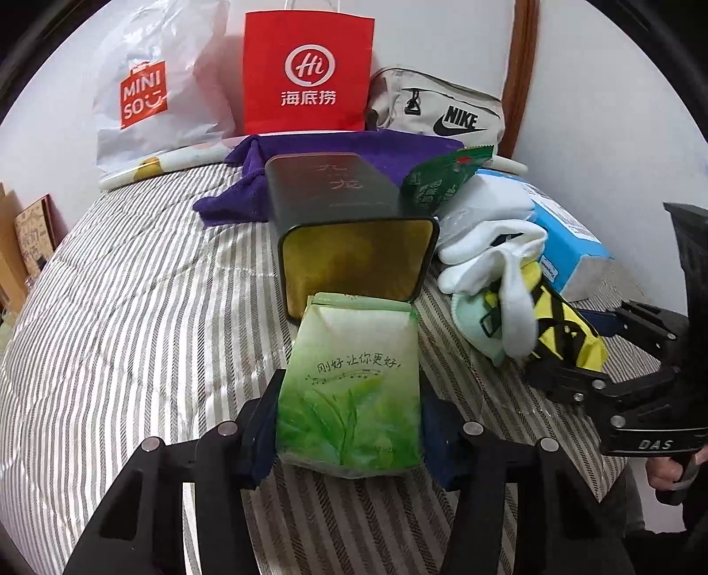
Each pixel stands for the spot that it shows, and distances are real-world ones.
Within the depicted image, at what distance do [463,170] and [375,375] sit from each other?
122 mm

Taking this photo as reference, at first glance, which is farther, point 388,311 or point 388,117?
point 388,117

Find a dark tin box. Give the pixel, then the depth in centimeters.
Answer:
(354, 261), 12.8 centimeters

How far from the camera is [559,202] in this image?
1.775 ft

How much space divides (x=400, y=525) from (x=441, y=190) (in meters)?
0.17

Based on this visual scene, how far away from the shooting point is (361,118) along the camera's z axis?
1.394ft

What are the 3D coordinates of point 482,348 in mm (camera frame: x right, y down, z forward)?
(77, 24, 143)

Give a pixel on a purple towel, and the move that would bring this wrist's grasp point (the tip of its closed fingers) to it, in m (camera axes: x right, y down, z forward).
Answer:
[318,141], offset (-0.046, -0.281, 0.219)

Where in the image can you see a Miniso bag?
(150, 89)

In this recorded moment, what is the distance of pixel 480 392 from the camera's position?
130 mm

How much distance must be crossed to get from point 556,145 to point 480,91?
27.6 cm

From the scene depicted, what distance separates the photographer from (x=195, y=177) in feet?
0.99

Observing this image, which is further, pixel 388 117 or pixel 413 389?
pixel 388 117

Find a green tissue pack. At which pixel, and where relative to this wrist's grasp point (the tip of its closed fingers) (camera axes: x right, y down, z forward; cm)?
(349, 389), offset (0.0, -0.4, -3.3)

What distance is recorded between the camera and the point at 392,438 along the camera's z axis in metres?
0.09

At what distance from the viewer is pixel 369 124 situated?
48.3cm

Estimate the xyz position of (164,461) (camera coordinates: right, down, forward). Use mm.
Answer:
(-56, 47, 59)

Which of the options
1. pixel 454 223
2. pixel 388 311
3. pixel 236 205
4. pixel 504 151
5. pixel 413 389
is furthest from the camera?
pixel 504 151

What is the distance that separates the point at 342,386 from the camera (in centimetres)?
9.8

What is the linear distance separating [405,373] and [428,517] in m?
0.07

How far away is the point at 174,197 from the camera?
25.8 centimetres
